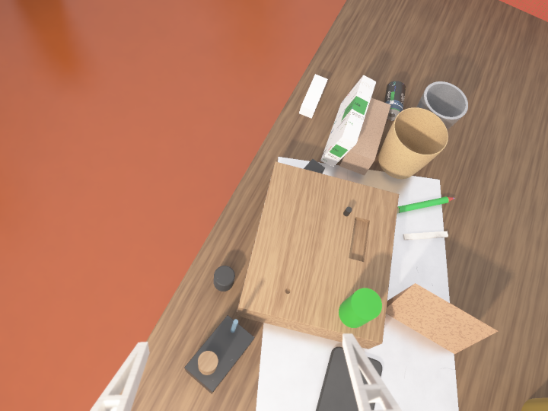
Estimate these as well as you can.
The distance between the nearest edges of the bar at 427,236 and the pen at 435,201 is 0.034 m.
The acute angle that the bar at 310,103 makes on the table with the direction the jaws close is 67 deg.
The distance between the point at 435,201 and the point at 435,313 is 0.203 m.
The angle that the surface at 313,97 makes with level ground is 0 deg.
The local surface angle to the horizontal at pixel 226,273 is 0 deg.
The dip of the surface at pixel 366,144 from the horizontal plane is 0 deg.
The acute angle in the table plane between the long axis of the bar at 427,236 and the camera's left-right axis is 7 deg.
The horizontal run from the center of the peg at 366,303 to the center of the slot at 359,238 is 0.104 m.
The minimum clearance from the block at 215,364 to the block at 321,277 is 0.016 m.
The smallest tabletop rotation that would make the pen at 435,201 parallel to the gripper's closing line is 13 deg.
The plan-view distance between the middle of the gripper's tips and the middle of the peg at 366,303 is 0.192 m.
